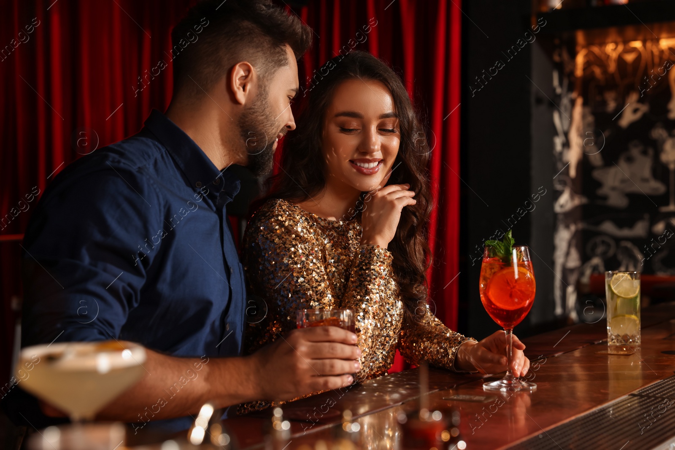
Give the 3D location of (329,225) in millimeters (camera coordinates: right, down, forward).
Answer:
(-25, 0, 1920)

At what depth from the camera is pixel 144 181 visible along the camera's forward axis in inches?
50.0

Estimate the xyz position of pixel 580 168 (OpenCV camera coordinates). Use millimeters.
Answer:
(1549, -363, 4039)

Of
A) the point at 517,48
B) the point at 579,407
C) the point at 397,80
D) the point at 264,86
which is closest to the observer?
the point at 579,407

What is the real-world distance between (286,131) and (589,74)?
2.94 m

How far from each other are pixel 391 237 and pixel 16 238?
2048 millimetres

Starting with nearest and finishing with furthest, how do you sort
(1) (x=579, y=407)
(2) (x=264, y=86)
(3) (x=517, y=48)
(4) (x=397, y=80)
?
1. (1) (x=579, y=407)
2. (2) (x=264, y=86)
3. (4) (x=397, y=80)
4. (3) (x=517, y=48)

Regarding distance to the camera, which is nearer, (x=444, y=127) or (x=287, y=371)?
(x=287, y=371)

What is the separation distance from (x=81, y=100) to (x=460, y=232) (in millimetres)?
2219

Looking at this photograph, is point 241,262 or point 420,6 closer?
point 241,262

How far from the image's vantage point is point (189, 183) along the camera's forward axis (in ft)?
4.81

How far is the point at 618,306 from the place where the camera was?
65.5 inches

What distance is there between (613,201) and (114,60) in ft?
10.0

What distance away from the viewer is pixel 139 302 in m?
1.29

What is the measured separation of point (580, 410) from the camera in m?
1.07

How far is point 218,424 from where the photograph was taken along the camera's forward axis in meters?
0.61

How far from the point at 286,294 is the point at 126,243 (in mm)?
581

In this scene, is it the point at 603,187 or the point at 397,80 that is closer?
the point at 397,80

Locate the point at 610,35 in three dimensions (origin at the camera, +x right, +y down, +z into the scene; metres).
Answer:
(1.62, -1.13, 3.76)

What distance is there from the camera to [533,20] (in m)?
3.52

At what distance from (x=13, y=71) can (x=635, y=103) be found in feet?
11.6

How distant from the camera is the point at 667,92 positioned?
385cm

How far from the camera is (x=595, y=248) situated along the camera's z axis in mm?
4031
